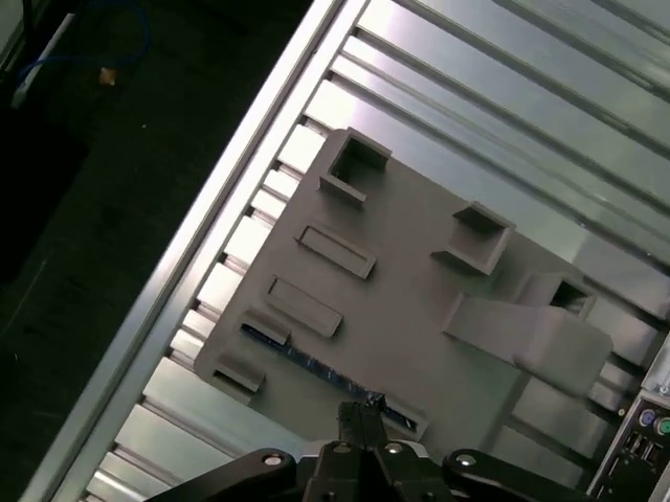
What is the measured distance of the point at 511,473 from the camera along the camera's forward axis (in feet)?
0.349

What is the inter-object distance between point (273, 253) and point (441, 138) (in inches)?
6.01

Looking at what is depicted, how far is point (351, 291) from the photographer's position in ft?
0.979

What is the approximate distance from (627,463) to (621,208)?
0.181 meters

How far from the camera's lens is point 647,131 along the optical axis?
314 millimetres

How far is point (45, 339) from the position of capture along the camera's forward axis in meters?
1.087

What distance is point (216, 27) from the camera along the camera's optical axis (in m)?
1.132

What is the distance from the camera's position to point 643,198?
0.316 m

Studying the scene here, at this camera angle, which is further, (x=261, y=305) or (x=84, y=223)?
(x=84, y=223)

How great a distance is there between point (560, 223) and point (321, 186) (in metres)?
0.182

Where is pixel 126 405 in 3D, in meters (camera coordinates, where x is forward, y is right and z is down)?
(0.299, -0.151, 0.108)

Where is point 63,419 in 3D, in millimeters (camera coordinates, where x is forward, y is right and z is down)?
(1087, -716, 433)

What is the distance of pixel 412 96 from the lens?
1.025 feet

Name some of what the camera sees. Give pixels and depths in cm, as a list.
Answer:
- slatted metal table [501,94]: 31.3 cm
- blue memory stick [302,361]: 27.9 cm
- grey tray [419,294]: 29.9 cm

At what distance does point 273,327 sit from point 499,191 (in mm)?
194

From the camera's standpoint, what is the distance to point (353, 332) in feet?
0.976

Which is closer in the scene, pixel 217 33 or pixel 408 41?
pixel 408 41

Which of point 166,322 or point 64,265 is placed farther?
point 64,265
